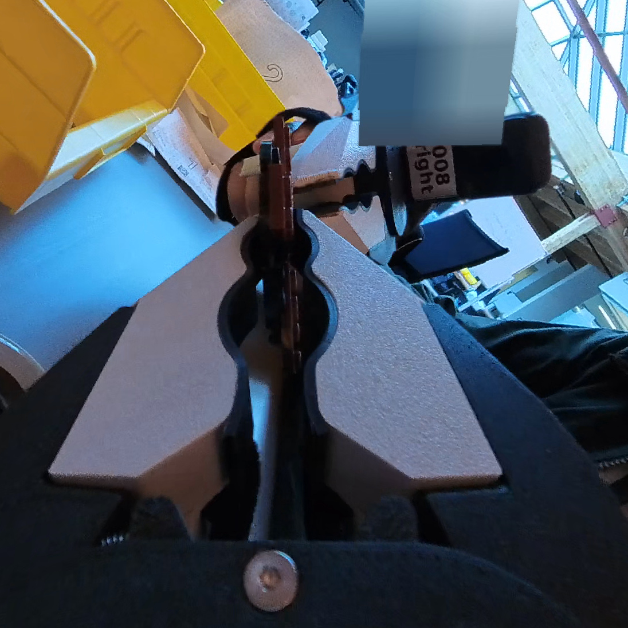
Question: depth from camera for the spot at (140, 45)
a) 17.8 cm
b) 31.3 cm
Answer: b)

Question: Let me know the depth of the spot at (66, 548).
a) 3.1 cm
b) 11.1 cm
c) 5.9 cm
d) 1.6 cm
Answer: c)

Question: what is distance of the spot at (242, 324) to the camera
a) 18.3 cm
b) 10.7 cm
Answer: b)

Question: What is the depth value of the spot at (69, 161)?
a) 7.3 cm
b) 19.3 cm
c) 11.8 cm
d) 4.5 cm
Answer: b)

